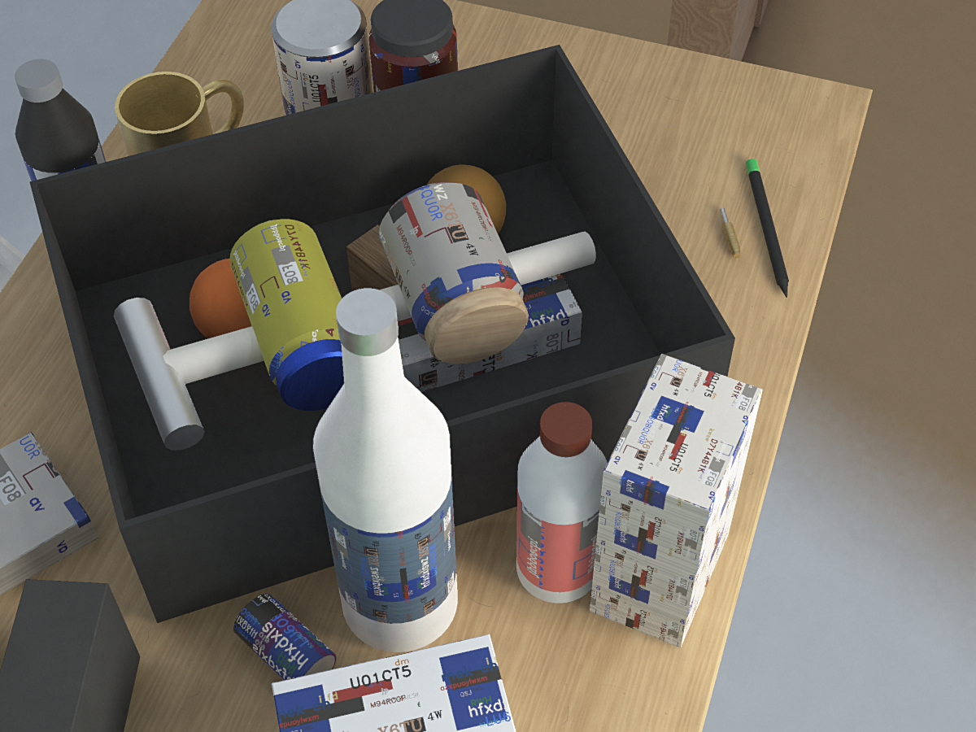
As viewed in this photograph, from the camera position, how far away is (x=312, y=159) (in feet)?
3.675

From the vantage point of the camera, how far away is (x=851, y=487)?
2.119 meters

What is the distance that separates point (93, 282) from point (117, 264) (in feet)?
0.079

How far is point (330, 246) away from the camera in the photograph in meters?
1.162

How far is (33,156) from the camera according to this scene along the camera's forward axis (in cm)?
106.5

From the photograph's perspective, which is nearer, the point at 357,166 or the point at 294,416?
the point at 294,416

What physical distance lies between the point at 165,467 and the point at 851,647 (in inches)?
47.44

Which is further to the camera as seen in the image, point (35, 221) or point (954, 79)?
point (954, 79)

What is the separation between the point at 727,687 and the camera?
1.938 meters

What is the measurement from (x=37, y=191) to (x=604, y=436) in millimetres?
428

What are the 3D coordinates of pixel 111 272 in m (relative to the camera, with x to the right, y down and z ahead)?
(-0.287, -0.071, 1.135)

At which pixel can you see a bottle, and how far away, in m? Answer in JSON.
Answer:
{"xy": [386, 487], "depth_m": 0.806}

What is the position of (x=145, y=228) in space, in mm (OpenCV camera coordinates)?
(-255, -102, 1114)

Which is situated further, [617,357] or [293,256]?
[617,357]

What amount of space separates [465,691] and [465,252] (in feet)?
0.974

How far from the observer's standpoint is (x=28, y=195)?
2.473 m

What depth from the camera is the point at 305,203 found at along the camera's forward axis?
115.4 cm

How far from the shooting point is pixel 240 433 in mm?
1058

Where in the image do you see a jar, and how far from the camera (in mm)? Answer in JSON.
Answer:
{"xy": [454, 272], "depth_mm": 990}
